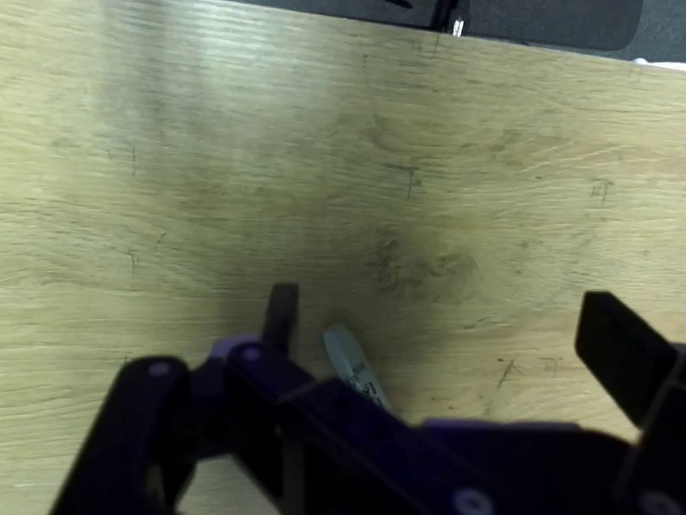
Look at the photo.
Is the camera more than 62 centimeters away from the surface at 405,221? No
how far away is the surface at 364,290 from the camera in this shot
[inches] 12.5 inches
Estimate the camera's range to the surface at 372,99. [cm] 28.4 centimeters
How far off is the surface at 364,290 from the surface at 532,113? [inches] 5.6 inches
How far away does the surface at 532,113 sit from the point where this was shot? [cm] 30.5 centimeters
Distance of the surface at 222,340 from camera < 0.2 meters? No
